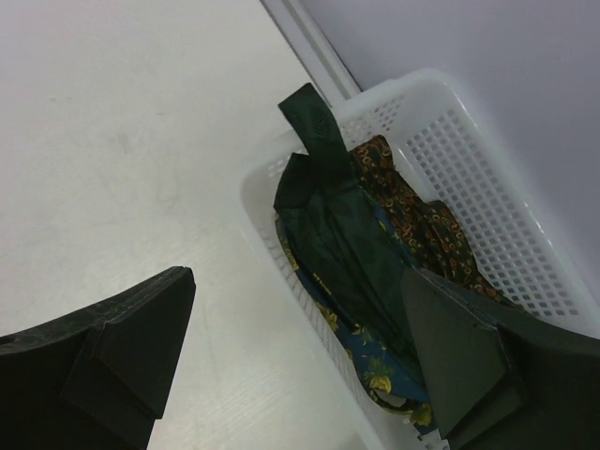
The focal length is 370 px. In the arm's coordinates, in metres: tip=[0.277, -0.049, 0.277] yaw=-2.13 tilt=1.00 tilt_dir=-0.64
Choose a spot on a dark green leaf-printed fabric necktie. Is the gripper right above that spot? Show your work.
Dark green leaf-printed fabric necktie: at (323, 208)
Spot straight below the gripper: (270, 270)
Offset right in the image: about 0.061 m
Offset up in the image: about 0.066 m
Image right, in the arm's axes = (cos(yaw), sin(yaw)) = (cos(-2.13), sin(-2.13)) = (-0.531, -0.848)
Image up, in the arm's axes = (-sin(yaw), cos(yaw)) = (0.848, -0.531)
Move = offset right * image right + offset up * image up = 0.061 * (-0.531, -0.848) + 0.066 * (0.848, -0.531) = (0.024, -0.087) m
New position = tip + move = (0.277, -0.049) + (0.024, -0.087) = (0.301, -0.136) m
Distance to move = sqrt(0.024^2 + (-0.087)^2) = 0.090 m
Lined up (within 0.02 m)? 0.090 >= 0.02, so no
